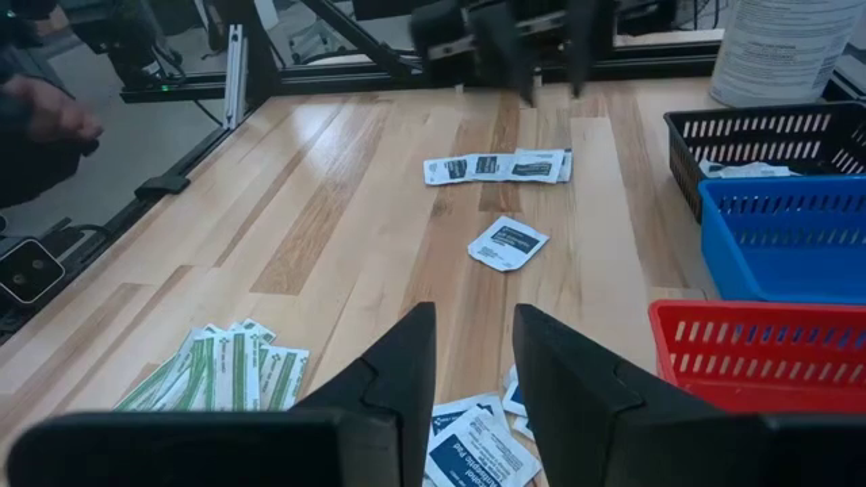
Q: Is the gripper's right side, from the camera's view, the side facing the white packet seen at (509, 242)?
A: yes
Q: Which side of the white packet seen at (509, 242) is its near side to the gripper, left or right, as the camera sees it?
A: left
